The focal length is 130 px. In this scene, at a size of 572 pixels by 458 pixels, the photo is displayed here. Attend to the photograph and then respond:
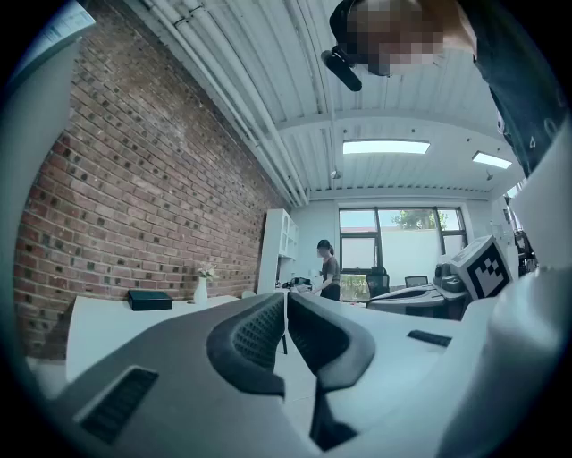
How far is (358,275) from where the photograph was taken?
9.659 feet

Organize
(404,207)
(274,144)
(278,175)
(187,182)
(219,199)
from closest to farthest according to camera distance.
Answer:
(187,182) < (219,199) < (274,144) < (278,175) < (404,207)

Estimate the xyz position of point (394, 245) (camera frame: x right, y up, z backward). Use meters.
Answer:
(2.685, -0.459, -2.792)

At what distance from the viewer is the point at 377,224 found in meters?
3.01

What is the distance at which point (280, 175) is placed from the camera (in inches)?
94.63

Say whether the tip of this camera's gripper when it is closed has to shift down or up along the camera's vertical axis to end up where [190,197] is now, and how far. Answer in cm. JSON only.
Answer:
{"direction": "up", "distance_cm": 29.5}

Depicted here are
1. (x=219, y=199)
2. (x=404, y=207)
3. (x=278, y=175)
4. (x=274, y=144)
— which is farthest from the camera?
(x=404, y=207)

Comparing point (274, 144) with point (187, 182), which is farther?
point (274, 144)

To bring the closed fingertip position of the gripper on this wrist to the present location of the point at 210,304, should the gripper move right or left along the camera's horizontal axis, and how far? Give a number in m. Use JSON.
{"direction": "left", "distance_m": 0.597}

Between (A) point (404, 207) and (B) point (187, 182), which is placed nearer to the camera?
(B) point (187, 182)

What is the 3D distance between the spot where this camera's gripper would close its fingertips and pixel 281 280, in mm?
2455

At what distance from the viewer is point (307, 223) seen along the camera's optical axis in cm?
322.1

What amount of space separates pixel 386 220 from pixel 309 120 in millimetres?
2987

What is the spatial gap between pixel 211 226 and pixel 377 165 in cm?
294.0

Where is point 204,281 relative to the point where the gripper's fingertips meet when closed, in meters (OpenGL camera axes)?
(-0.634, -0.368, -0.807)

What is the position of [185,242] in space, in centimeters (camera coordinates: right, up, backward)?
(-77.8, -12.5, -91.7)

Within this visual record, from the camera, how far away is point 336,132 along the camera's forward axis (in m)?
1.57

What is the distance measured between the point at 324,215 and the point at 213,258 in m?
2.66

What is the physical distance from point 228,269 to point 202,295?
0.49 m

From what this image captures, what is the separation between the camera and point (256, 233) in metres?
1.92

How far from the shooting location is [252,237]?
1.84m

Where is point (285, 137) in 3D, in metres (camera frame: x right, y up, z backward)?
(0.005, 1.382, -1.867)

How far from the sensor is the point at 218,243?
4.105 feet

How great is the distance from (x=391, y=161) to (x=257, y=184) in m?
2.48

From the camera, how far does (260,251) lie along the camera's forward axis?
203.7 cm

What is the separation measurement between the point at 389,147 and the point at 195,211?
7.547 ft

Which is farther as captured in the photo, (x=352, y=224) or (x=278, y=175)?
(x=352, y=224)
